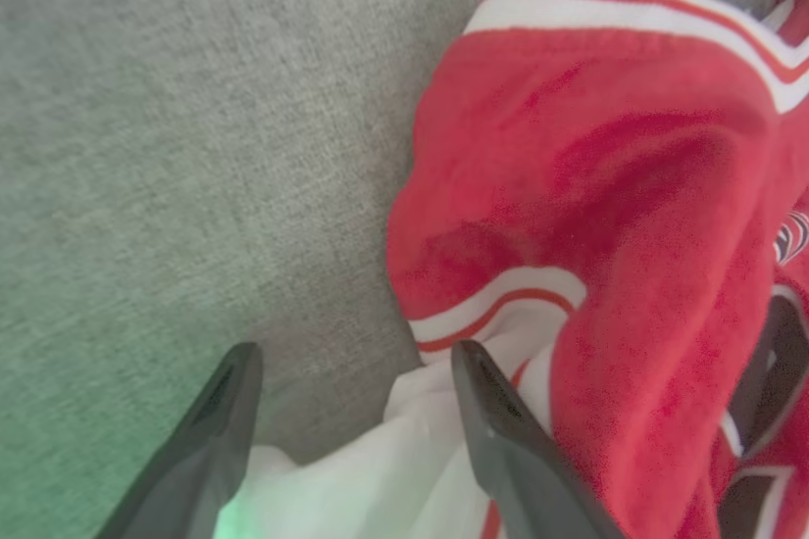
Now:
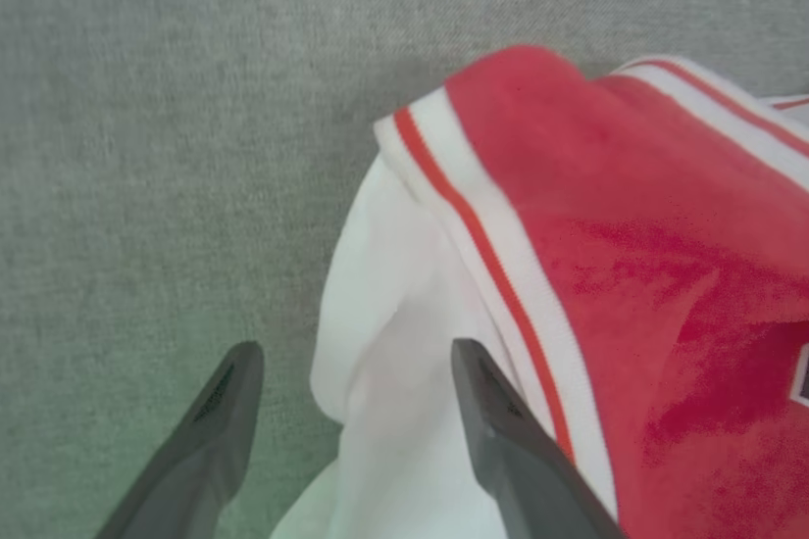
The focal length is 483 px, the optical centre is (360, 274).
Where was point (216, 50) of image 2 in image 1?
out of view
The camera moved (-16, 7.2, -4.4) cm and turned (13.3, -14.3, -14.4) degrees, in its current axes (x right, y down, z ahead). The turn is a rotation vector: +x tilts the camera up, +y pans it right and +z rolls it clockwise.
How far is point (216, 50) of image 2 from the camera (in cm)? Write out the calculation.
Same point in image 1: out of view, so can't triangulate
Estimated depth: about 12.1 cm
